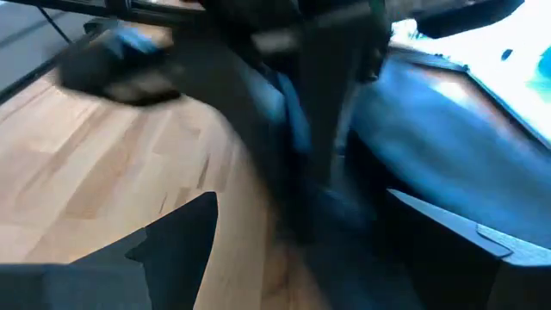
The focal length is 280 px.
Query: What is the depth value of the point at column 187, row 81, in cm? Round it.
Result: 10 centimeters.
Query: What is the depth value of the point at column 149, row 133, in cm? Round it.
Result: 32 centimeters.
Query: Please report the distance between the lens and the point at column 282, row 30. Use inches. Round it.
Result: 4 inches.
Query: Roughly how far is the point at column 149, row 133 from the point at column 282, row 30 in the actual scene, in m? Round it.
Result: 0.27 meters.
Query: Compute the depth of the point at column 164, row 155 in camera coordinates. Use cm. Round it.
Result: 30 centimeters.
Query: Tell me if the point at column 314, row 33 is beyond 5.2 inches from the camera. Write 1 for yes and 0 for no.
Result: 0
